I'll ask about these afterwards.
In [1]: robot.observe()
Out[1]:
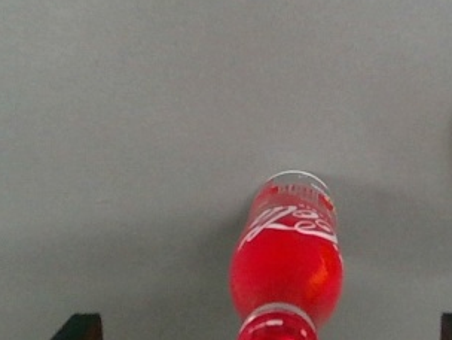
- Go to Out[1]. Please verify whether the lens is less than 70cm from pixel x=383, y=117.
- Yes
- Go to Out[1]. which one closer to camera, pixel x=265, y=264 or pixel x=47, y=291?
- Pixel x=265, y=264
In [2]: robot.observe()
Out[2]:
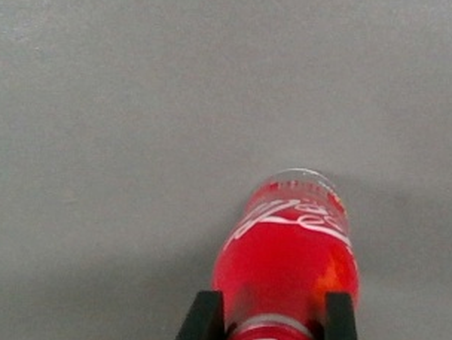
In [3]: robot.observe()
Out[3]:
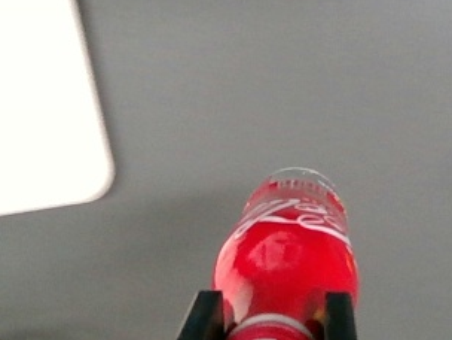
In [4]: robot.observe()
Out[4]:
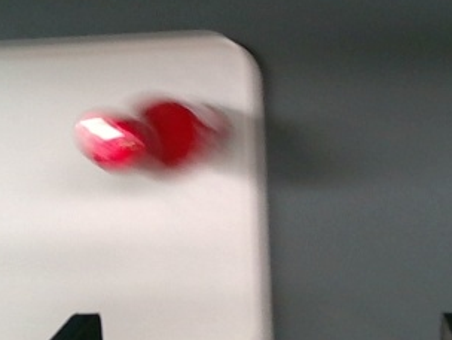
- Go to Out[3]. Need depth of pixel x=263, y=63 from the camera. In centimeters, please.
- Roughly 53.9cm
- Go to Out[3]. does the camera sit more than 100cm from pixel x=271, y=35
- No
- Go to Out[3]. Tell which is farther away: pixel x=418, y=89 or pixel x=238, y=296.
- Pixel x=418, y=89
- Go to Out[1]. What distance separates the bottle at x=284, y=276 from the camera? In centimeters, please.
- Roughly 22.4cm
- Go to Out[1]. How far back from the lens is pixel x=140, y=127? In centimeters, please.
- Roughly 36.8cm
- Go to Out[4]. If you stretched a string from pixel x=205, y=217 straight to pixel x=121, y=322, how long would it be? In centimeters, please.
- Roughly 11.3cm
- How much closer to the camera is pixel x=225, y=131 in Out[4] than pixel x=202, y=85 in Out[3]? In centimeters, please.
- 8.5cm
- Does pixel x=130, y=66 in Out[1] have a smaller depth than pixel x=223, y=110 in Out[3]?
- Yes
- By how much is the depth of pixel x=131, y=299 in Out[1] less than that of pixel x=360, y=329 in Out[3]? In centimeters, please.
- 19.9cm
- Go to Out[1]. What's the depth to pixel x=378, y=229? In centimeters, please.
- Roughly 36.2cm
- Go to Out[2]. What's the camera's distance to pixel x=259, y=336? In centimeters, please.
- Roughly 13.0cm
